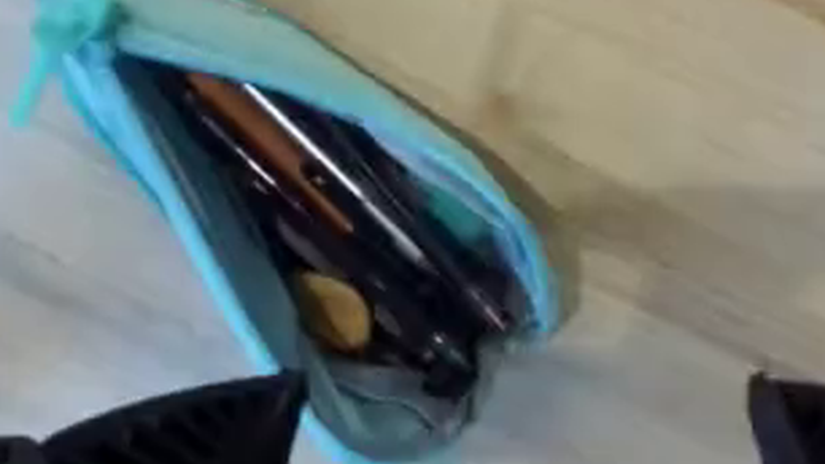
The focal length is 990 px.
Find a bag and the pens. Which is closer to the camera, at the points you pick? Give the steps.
Bag: at (168, 41), depth: about 32.4 cm
Pens: at (338, 184), depth: about 38.1 cm
Compare the depths: 32.4 < 38.1
Answer: bag
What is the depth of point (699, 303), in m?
0.415
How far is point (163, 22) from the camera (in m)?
0.327
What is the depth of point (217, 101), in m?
0.367
